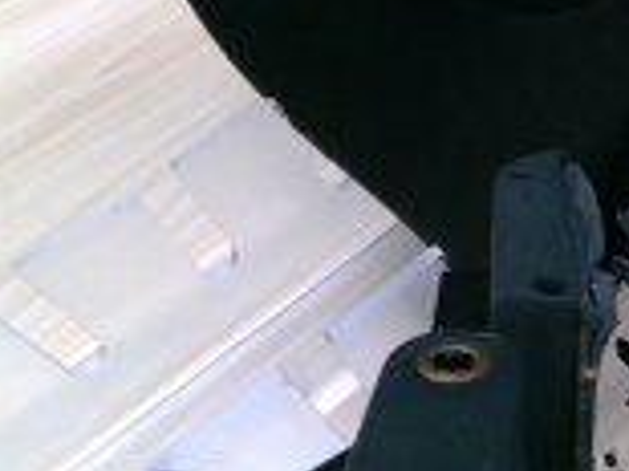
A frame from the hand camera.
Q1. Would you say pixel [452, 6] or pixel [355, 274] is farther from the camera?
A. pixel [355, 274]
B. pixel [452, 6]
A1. A.

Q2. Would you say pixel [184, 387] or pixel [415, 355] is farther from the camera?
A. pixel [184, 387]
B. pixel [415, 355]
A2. A.

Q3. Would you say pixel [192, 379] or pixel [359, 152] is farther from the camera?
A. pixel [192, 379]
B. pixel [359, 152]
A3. A.

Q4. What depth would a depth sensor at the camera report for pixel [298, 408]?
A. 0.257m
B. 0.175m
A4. B.

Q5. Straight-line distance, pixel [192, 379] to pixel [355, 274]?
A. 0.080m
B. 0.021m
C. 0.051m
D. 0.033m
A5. C.

